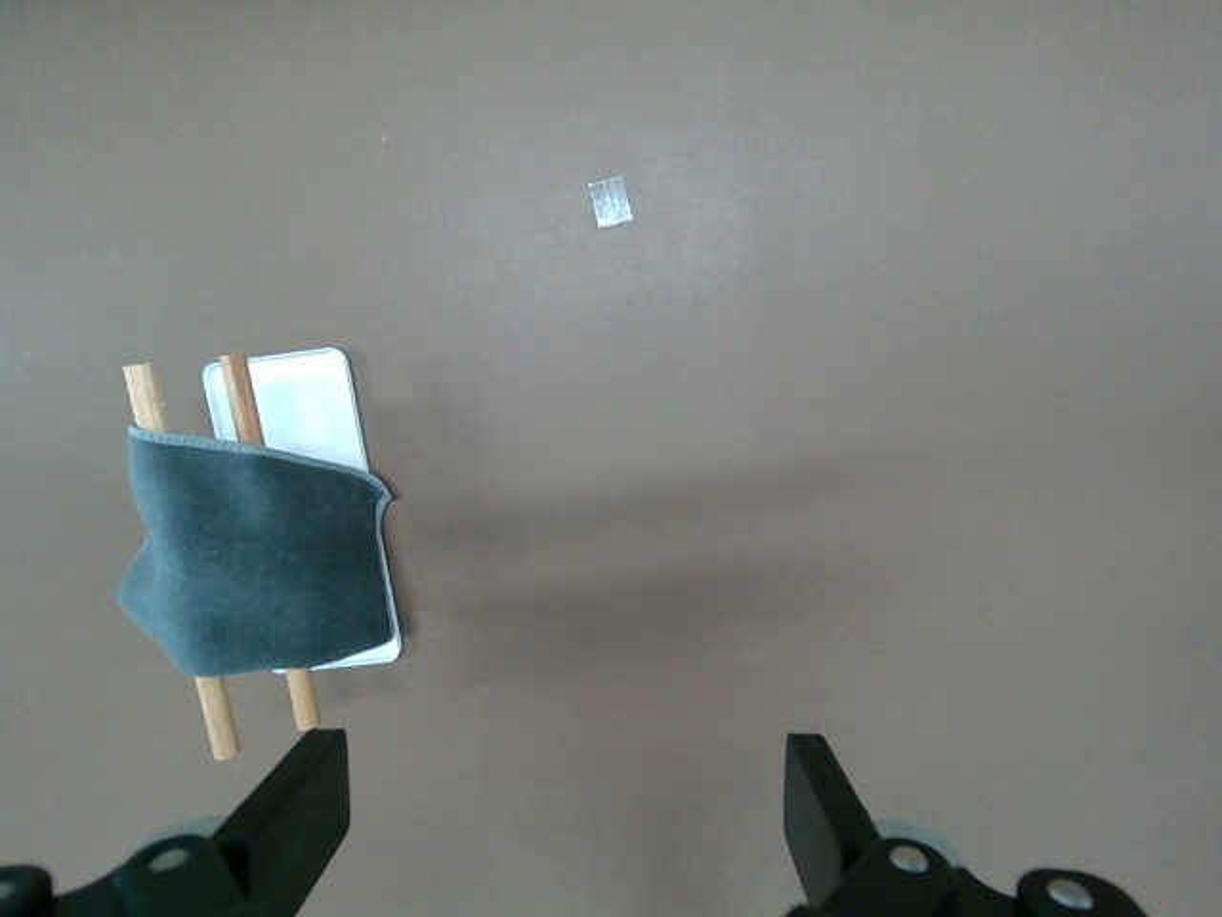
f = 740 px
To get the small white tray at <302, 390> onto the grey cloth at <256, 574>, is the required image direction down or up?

down

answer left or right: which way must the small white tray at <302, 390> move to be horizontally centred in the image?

right

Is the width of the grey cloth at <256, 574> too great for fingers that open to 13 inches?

no

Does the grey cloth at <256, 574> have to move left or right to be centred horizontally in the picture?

right

